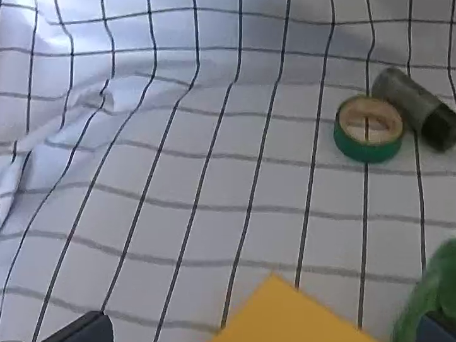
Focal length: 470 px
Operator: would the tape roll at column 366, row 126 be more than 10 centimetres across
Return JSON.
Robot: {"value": false}
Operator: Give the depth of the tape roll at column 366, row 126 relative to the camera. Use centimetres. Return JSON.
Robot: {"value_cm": 29.7}
